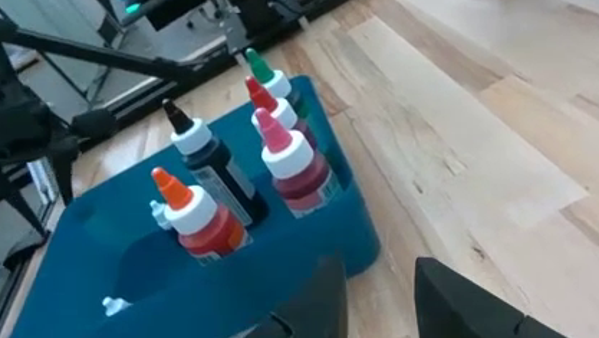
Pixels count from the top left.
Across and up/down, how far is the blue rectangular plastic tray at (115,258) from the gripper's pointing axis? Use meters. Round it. Left by 0.21 m, then down by 0.15 m
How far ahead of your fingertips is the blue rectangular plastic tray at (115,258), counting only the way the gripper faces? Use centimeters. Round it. Approx. 28 cm
